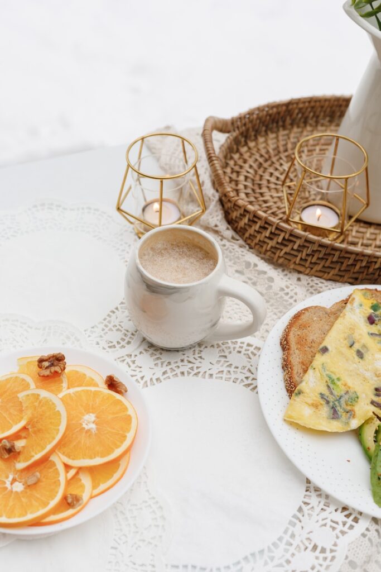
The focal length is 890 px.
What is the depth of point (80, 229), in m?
0.89
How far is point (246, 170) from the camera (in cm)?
94.1
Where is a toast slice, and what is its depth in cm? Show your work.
Pixel: (305, 340)
Opposite edges: (286, 390), (346, 298)
Size in the image = √((346 − 286)² + (390 − 298)²) = 110 px
Real size ≈ 9.5 cm
Depth = focal length × real size ÷ size in the image = 890 × 9.5 ÷ 110 = 76.9 cm
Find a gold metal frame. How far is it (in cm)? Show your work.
Pixel: (318, 176)
Opposite edges: (319, 235), (329, 133)
Size in the image = √((329 − 319)² + (235 − 133)²) = 102 px
Real size ≈ 10.0 cm
Depth = focal length × real size ÷ size in the image = 890 × 10.0 ÷ 102 = 87.3 cm
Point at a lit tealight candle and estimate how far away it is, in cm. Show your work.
Pixel: (166, 211)
Opposite edges: (143, 211), (181, 213)
Size in the image = √((181 − 143)² + (213 − 211)²) = 38 px
Real size ≈ 3.7 cm
Depth = focal length × real size ÷ size in the image = 890 × 3.7 ÷ 38 = 86.7 cm
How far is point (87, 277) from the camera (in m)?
0.84
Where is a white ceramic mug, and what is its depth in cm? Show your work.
Pixel: (187, 300)
Opposite edges: (124, 285), (264, 317)
Size in the image = √((264 − 124)² + (317 − 285)²) = 144 px
Real size ≈ 11.9 cm
Depth = focal length × real size ÷ size in the image = 890 × 11.9 ÷ 144 = 73.5 cm
